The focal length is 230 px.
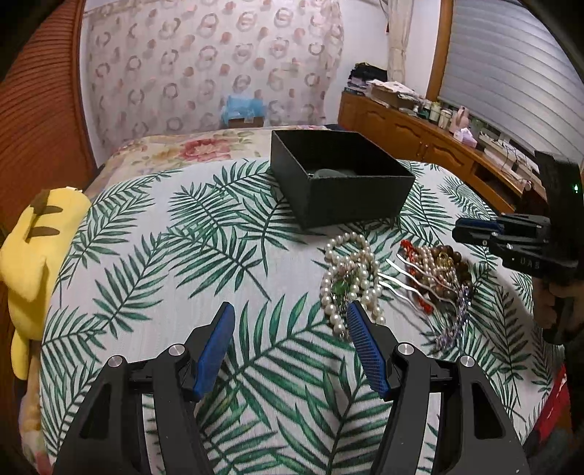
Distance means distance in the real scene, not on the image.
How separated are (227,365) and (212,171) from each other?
239mm

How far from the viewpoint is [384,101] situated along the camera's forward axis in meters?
1.429

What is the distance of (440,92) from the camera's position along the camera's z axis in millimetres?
1262

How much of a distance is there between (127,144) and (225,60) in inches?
43.87

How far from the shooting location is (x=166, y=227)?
20.2 centimetres

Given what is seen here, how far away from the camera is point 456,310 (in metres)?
0.153

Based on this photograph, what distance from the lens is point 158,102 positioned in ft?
4.431

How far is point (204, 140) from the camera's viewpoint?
106.2 centimetres

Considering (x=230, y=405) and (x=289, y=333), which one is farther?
(x=289, y=333)

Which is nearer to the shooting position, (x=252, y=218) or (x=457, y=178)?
(x=252, y=218)

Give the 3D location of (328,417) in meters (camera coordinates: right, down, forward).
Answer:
(0.022, 0.101, 0.106)

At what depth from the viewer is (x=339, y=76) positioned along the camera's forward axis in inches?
67.20

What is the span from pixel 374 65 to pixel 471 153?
140.6 centimetres

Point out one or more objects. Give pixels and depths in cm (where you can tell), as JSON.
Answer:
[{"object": "palm-leaf cloth", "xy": [175, 255], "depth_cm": 17.8}, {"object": "black open box", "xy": [343, 175]}, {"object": "silver hair comb", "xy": [413, 285], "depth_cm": 17.9}, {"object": "yellow plush toy", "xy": [32, 255]}, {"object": "pearl necklace", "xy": [350, 280]}]

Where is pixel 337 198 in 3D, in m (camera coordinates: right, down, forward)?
(0.041, -0.045, 0.197)

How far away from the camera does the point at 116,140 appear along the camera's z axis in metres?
1.390

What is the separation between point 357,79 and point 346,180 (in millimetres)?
2208

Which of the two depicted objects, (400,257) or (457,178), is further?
(457,178)
